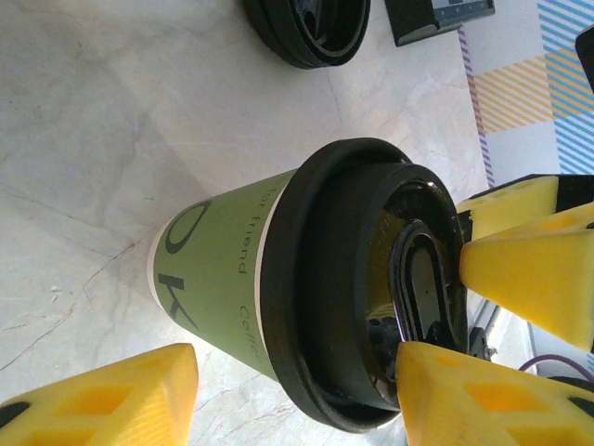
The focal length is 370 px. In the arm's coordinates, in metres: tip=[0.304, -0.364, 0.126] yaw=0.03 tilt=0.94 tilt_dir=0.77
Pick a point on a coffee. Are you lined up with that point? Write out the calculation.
Coffee: pixel (232, 268)
Spot straight below the gripper: (294, 362)
Error right in the image: about -0.006 m
Error up in the image: about 0.023 m
Image right, in the arm's axes = (cos(yaw), sin(yaw)) = (cos(0.03), sin(0.03)) = (1.000, 0.030)
Image up, in the arm's axes = (-sin(yaw), cos(yaw)) = (-0.030, 1.000)
Move = error right * image right + error up * image up = -0.006 * (1.000, 0.030) + 0.023 * (-0.030, 1.000) = (-0.007, 0.023) m
New position = tip + move = (0.304, -0.364) + (-0.007, 0.023) = (0.297, -0.341) m
Distance to move = sqrt((-0.007)^2 + 0.023^2) = 0.024 m
Lined up (within 0.02 m)? 0.024 >= 0.02, so no
